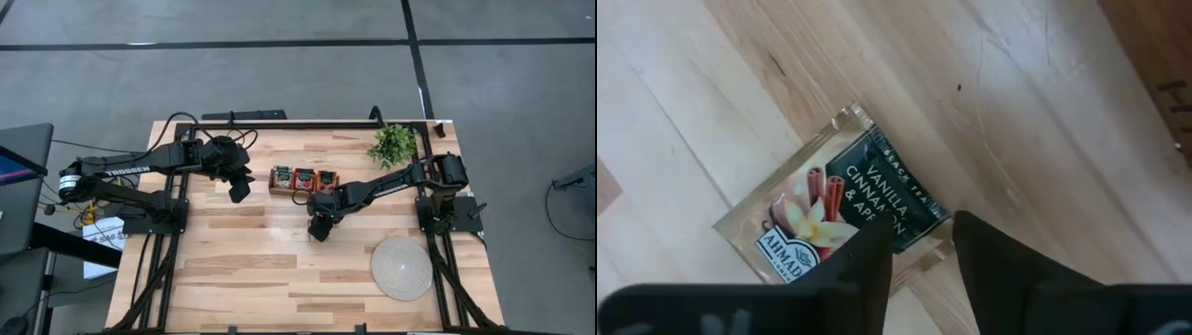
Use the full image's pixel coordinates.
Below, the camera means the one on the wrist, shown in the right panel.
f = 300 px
[request] Need depth of the sachet at pixel (917, 223) from the camera. I need it in inches.
[reply] 4 in
